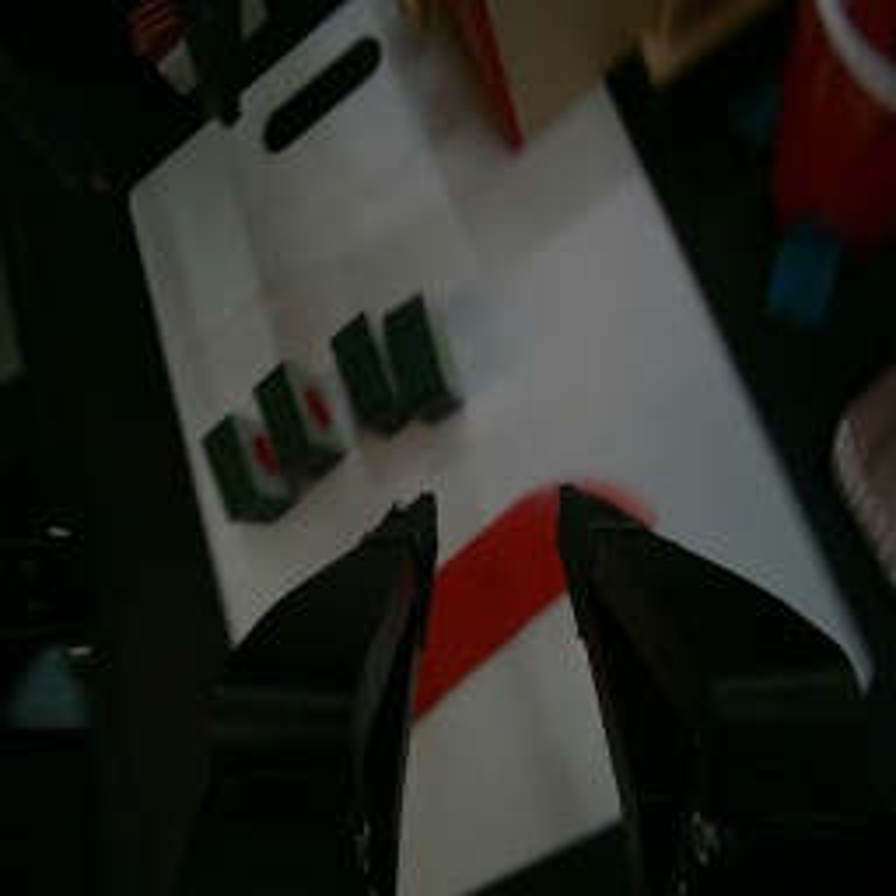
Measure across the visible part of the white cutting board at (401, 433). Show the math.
Physical size ≈ 27.6 cm
Edge pixels: (206, 523), (699, 297)
Size in pixels = √((699 - 206)² + (523 - 297)²) = 542 px
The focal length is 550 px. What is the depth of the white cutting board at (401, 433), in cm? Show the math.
Distance from the camera = focal length × physical size / size in pixels = 550 × 27.6 / 542 = 28.0 cm
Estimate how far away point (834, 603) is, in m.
0.226
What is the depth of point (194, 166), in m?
0.343
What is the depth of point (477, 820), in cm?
25.6
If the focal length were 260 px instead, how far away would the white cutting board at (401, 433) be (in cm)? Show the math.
Distance from the camera = focal length × physical size / size in pixels = 260 × 27.6 / 542 = 13.2 cm
